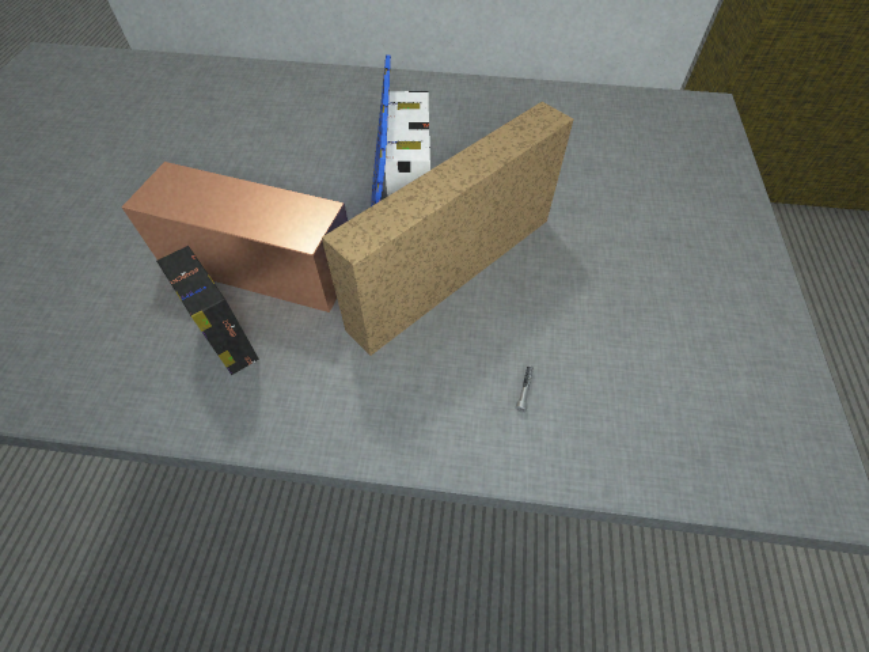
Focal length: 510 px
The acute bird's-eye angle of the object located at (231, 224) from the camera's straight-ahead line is 73°.
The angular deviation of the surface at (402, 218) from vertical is 90°.
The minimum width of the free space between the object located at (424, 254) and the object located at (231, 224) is 1.0 inches.
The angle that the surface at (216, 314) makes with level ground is 90°.
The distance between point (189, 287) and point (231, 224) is 2.9 inches.
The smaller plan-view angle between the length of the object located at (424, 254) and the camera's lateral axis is 43°.
